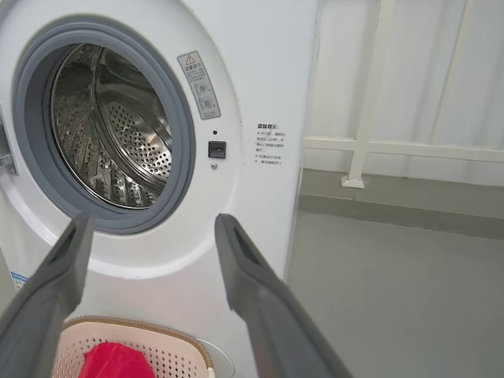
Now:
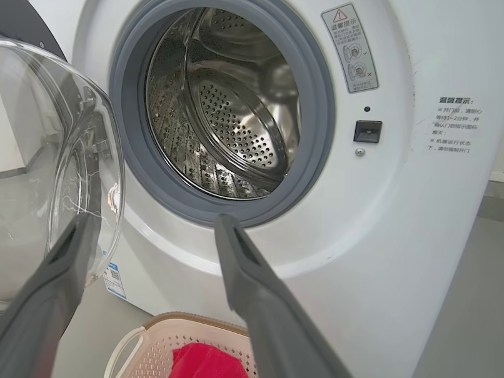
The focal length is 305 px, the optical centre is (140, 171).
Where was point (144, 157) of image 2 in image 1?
[50, 172]
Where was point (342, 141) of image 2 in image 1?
[201, 157]
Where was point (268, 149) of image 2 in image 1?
[170, 164]
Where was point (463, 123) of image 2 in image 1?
[274, 143]
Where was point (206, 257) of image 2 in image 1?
[106, 260]
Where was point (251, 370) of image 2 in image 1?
[153, 361]
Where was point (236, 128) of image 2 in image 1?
[142, 145]
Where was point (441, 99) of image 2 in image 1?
[258, 125]
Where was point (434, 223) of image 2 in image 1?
[266, 219]
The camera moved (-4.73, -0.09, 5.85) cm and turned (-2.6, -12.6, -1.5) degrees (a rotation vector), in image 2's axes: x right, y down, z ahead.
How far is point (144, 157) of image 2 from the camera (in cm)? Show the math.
Match in image 1: (50, 172)
Lens distortion: small
Corrected for the turn = (50, 172) rotated by (2.6, 12.6, 1.5) degrees = (120, 157)
Disparity in x = 120 - 144 = -24 px
Pixels from centre = 120 - 140 = -20 px
Depth = (focal length * move right - pixels from centre * move ahead) / disparity = (305 * (-4.73) - (-20) * 5.85) / (-24) = (-1442.65 - (-117)) / (-24) = -1325.65 / (-24) = 55.2 cm
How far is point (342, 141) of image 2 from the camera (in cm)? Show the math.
Match in image 1: (201, 157)
Lens distortion: too large to triangulate
Estimated depth ~ 32.0 cm
